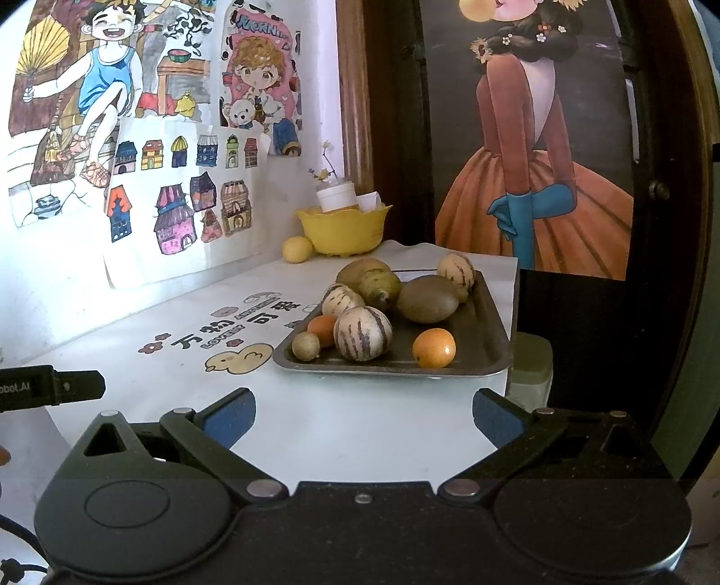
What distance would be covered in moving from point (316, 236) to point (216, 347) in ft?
1.36

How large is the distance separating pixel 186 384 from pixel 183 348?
0.08 m

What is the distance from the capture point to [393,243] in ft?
2.66

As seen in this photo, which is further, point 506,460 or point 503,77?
point 503,77

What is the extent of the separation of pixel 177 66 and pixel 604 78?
3.398ft

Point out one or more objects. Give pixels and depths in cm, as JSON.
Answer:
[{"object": "round yellow fruit", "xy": [297, 249], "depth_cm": 68.4}]

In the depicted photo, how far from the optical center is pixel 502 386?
24.5 centimetres

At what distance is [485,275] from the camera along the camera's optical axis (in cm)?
55.1

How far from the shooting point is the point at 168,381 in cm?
27.3

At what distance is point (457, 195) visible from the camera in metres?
0.92

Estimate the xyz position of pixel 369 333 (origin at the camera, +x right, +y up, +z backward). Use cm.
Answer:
(0.6, -1.9, -28.3)

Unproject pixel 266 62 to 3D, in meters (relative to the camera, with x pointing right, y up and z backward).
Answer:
(-0.215, 0.549, -0.575)

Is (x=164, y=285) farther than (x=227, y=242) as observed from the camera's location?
No

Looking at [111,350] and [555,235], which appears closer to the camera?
[111,350]

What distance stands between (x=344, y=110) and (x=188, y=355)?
2.344 ft

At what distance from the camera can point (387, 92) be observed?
2.719 feet

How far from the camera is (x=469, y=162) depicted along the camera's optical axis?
2.849 feet

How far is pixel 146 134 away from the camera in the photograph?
385 mm
